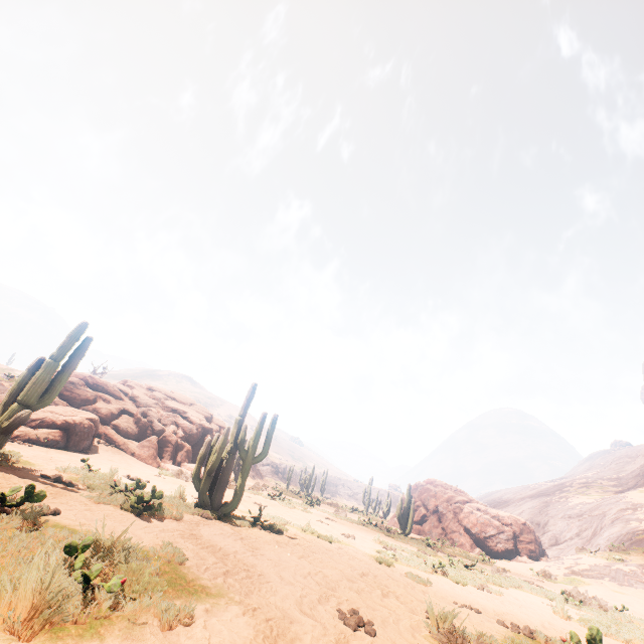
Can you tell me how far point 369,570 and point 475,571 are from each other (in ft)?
28.2

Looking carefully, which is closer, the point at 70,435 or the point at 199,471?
the point at 199,471

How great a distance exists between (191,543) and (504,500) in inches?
2836

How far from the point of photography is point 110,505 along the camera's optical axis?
657cm

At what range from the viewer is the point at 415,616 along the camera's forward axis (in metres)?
5.14

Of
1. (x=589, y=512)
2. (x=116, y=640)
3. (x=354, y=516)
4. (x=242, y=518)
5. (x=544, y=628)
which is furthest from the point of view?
(x=589, y=512)

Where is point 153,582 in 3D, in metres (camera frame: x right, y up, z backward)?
(-1.79, -2.76, -3.42)

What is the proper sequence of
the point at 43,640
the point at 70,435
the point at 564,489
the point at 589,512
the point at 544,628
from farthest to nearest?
1. the point at 564,489
2. the point at 589,512
3. the point at 70,435
4. the point at 544,628
5. the point at 43,640

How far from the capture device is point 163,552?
181 inches

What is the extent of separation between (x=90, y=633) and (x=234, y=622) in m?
1.41

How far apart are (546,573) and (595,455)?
78145mm

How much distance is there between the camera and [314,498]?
122ft

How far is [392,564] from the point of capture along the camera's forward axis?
9.05 metres

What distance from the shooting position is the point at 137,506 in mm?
6383

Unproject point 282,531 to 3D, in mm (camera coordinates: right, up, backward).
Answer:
(-1139, -6012, -9227)

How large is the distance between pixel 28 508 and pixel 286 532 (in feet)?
22.8

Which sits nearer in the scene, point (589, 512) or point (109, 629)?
point (109, 629)

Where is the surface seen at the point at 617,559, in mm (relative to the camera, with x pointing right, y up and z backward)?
(19591, -15786, -21359)

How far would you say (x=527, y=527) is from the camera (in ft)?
81.3

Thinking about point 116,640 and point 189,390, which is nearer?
point 116,640

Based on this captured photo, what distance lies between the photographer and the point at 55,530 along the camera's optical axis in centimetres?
436

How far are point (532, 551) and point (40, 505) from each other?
30.7 metres

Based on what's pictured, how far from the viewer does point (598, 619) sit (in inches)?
384
